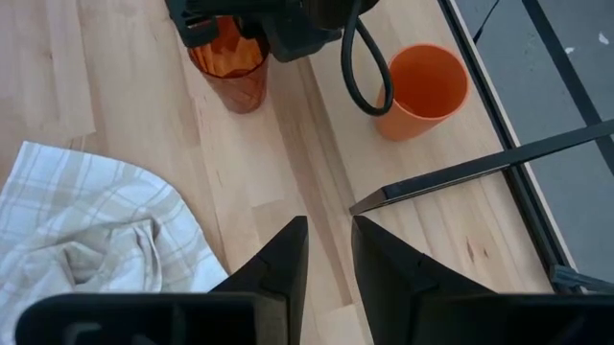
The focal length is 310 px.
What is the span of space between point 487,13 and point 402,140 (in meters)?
1.471

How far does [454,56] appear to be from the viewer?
293mm

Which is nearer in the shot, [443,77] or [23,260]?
[443,77]

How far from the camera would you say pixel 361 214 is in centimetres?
41.1

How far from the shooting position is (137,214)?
388 millimetres

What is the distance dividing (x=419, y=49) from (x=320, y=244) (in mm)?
252

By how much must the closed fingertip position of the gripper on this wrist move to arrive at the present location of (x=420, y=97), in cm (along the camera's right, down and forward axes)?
(12.4, -10.9, 25.3)

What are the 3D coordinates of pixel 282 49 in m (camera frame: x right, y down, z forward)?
(-0.018, -0.104, 0.259)

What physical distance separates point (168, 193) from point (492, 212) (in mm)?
427

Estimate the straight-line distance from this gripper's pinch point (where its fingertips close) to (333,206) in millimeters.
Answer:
307

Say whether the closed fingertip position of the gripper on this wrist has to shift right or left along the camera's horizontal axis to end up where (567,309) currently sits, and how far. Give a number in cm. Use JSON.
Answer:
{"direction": "right", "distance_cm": 2.1}

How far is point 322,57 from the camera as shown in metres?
0.415

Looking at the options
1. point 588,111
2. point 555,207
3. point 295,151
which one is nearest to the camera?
point 295,151

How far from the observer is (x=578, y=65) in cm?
138.9

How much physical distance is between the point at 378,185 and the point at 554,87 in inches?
57.85

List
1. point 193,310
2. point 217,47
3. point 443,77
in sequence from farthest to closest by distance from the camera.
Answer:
point 217,47
point 443,77
point 193,310

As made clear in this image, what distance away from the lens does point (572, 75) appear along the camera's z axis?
4.521ft

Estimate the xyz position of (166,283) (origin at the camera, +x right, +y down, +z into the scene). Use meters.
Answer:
(-0.167, 0.130, 0.377)

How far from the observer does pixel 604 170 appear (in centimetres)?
128.2

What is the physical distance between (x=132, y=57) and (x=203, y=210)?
0.847ft

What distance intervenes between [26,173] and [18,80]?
146 mm

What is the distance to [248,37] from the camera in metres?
0.310

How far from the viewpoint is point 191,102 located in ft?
1.462

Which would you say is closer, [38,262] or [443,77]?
[443,77]

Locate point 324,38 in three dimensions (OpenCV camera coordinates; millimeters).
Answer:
(17, -114, 260)

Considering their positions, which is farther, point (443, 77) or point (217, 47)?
point (217, 47)

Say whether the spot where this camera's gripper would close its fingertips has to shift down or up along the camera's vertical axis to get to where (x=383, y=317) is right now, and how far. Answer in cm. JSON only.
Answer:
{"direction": "down", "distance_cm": 1.9}
